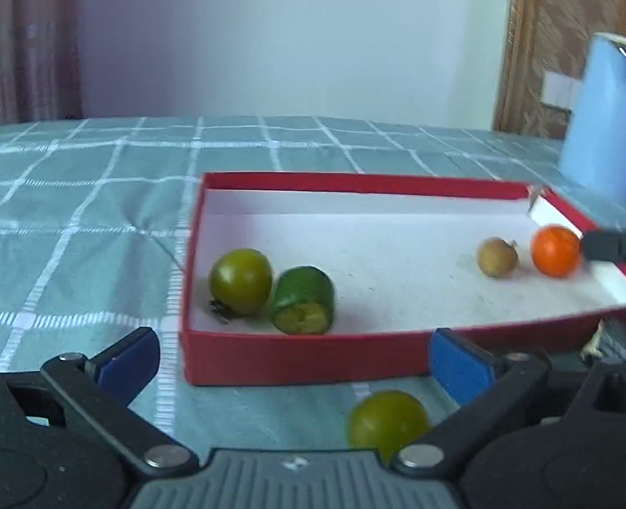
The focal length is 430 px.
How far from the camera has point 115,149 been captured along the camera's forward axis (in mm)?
455

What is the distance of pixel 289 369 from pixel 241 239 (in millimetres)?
140

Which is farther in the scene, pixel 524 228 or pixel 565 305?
pixel 524 228

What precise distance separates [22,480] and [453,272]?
288mm

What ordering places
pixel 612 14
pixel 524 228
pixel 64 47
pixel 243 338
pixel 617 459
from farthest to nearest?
pixel 64 47 > pixel 612 14 > pixel 524 228 > pixel 243 338 > pixel 617 459

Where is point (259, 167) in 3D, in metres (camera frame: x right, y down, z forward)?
(-0.056, -0.090, 0.443)

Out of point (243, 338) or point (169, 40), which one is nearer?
point (243, 338)

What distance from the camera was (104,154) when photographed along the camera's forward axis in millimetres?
438

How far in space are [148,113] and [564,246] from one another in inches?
46.84

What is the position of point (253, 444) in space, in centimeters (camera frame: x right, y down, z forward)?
(-2.4, 7.9, 16.5)

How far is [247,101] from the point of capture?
1.151 m

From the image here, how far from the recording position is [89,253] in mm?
268

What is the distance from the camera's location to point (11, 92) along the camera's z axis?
78.6cm

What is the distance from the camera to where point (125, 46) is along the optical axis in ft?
3.518

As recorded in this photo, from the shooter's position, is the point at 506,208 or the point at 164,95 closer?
the point at 506,208

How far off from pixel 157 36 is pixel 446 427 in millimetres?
1269

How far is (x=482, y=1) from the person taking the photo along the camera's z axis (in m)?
0.960

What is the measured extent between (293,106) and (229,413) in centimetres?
109.0

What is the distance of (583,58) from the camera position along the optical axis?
91.9 cm

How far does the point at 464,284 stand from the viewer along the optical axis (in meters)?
0.284

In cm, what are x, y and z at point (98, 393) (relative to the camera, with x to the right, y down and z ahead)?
(-4.4, 2.9, 7.8)

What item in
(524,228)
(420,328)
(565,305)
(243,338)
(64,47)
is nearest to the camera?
(243,338)

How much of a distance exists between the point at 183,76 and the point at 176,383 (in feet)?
3.707
